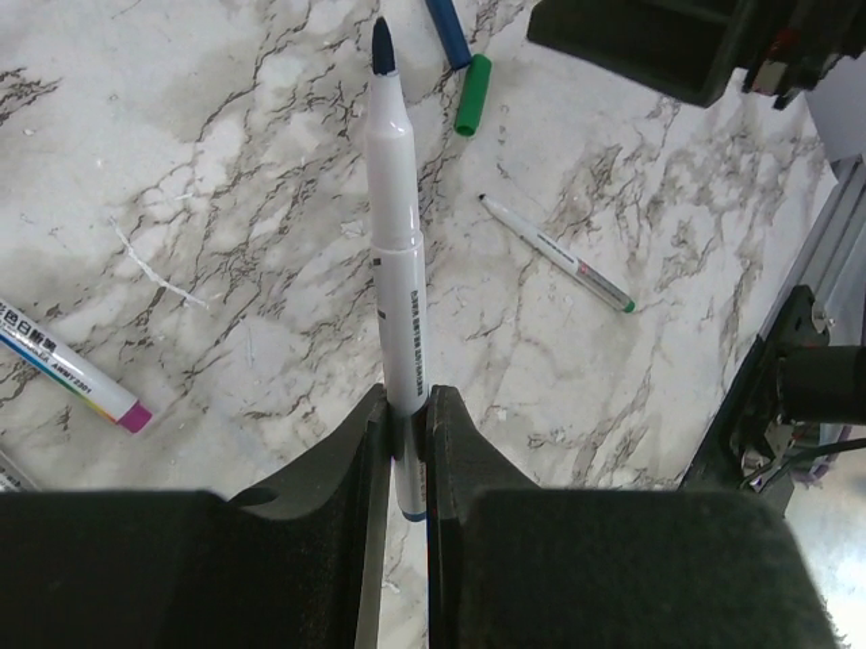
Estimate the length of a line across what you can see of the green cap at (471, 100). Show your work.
Physical size ~ 4.4 cm
Endpoints: (464, 136), (482, 55)
Size in the image = sqrt((482 - 464)**2 + (136 - 55)**2) = 83 px
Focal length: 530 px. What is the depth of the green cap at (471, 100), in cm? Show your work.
Distance from the camera = focal length * physical size / size in the image = 530 * 4.4 / 83 = 28.1 cm
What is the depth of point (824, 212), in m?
0.529
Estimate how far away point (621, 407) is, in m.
0.336
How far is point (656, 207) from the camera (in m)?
0.369
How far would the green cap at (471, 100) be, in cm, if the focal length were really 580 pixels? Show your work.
Distance from the camera = focal length * physical size / size in the image = 580 * 4.4 / 83 = 30.7 cm
